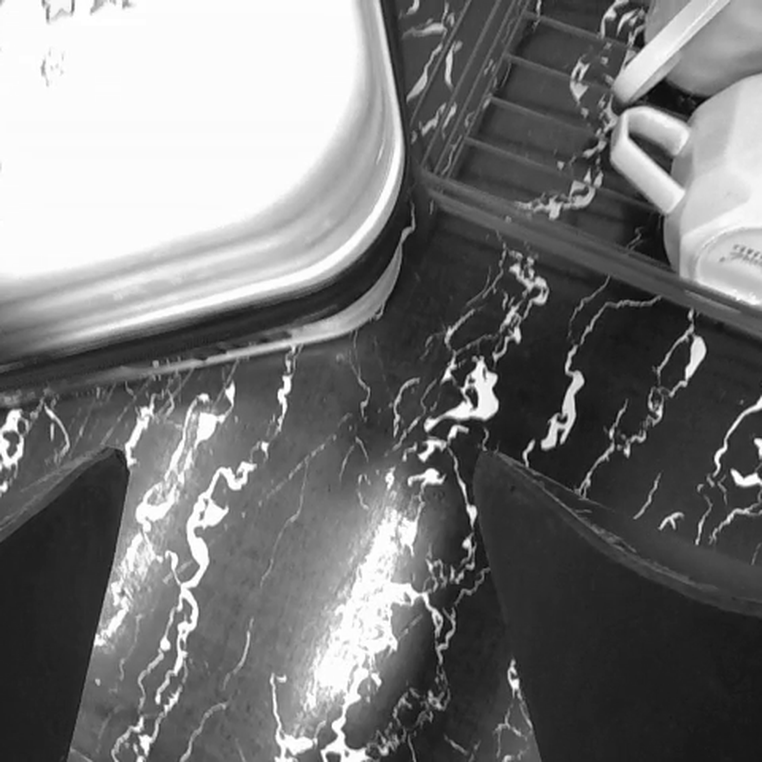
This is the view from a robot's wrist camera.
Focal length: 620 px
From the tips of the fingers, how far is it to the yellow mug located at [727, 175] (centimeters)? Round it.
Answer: Estimated at 28 cm.
